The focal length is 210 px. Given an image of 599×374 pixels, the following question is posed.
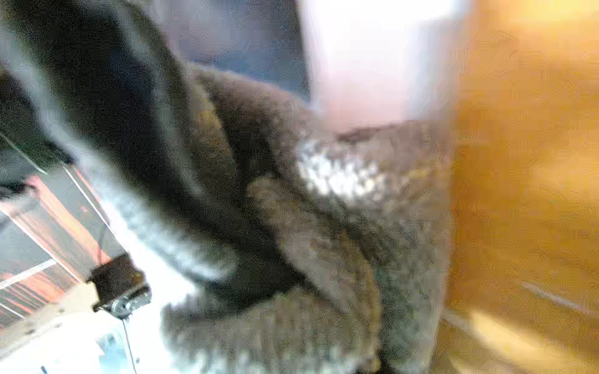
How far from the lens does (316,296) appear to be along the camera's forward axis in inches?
2.43

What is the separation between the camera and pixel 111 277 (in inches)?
12.21

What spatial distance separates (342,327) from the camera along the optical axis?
0.06 meters

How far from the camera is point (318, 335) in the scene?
5.8 centimetres

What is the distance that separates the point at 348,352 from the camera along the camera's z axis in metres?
0.06

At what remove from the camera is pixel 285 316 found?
0.06 meters
